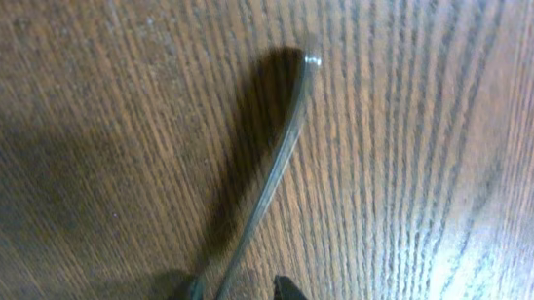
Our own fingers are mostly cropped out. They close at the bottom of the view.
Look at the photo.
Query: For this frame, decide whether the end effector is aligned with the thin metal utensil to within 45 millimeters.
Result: no
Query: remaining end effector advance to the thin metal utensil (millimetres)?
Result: 12 millimeters
